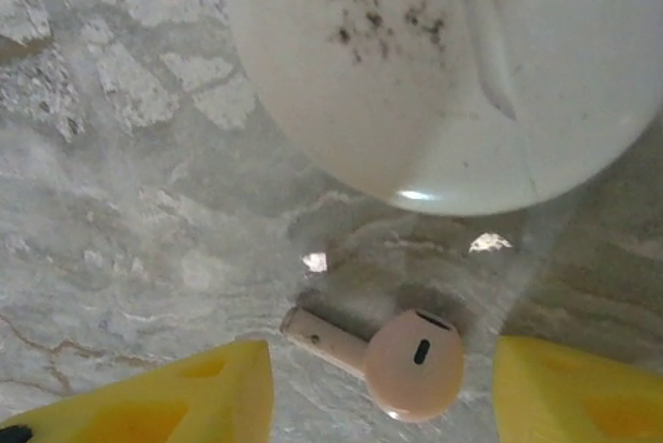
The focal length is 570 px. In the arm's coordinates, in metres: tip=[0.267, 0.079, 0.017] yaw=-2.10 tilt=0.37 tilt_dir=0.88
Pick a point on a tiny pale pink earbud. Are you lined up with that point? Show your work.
Tiny pale pink earbud: at (409, 366)
Where the gripper would land: (383, 364)
Offset right in the picture ≈ 0.005 m
Offset up in the picture ≈ 0.003 m
Picture right, in the arm's axes = (cos(yaw), sin(yaw)) = (cos(-2.10), sin(-2.10)) = (-0.505, -0.863)
Picture up, in the arm's axes = (-sin(yaw), cos(yaw)) = (0.863, -0.505)
Move = offset right · picture right + offset up · picture up = 0.005 · (-0.505, -0.863) + 0.003 · (0.863, -0.505) = (0.000, -0.006) m
Target = tip + move = (0.267, 0.079) + (0.000, -0.006) = (0.267, 0.073) m
Distance to move = √(0.000² + (-0.006)²) = 0.006 m
Lined up (within 0.02 m)? 0.006 < 0.02, so yes
